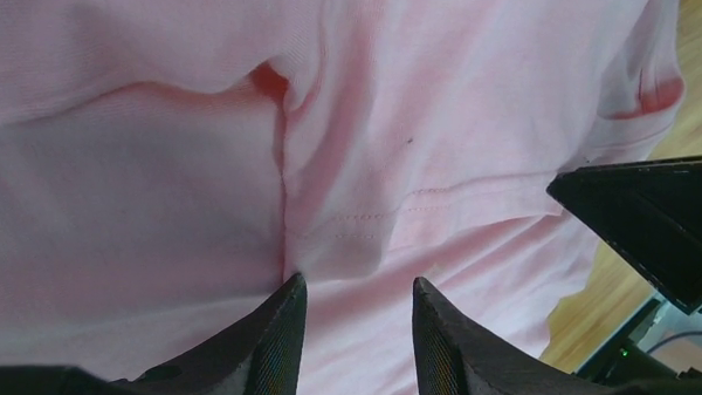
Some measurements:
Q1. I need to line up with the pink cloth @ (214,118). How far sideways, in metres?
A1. 0.035 metres left

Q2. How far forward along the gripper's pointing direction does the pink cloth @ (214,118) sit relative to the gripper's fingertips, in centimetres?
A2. 1.0 centimetres

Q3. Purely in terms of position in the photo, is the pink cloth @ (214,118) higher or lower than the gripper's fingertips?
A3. higher

